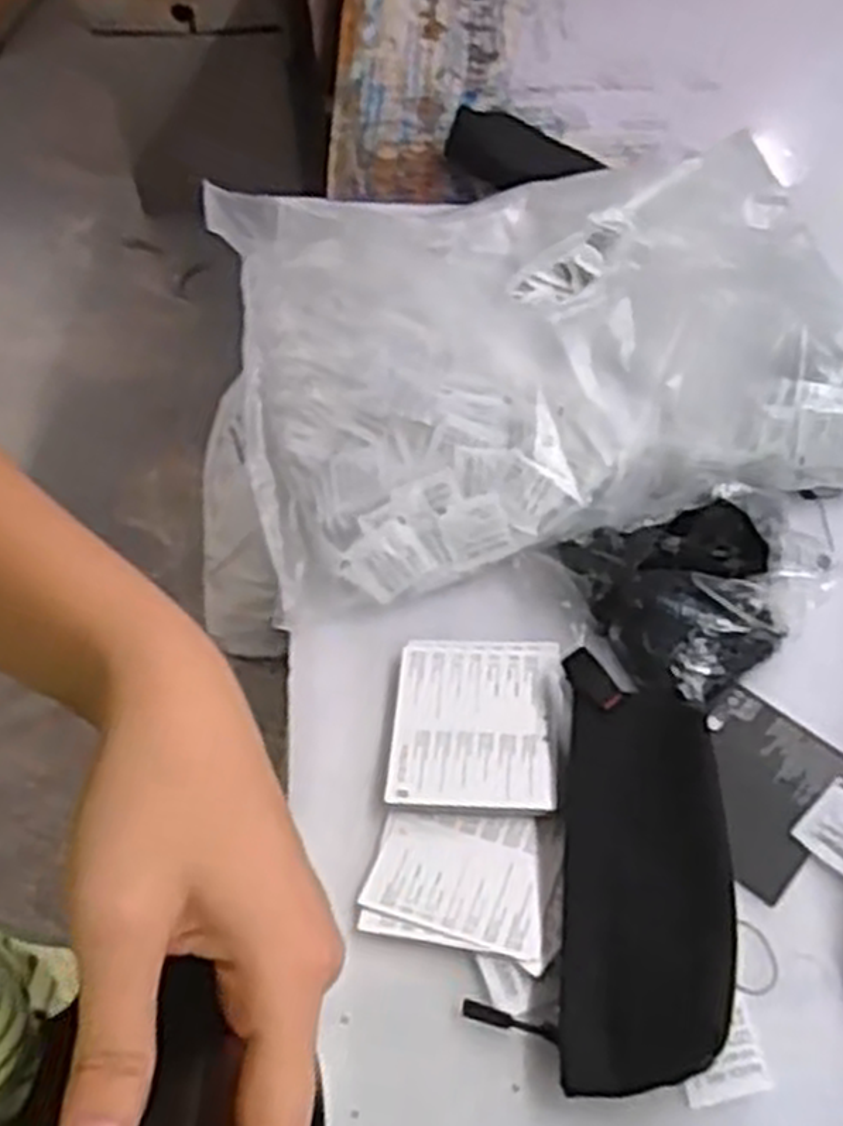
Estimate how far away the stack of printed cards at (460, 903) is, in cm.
56.3
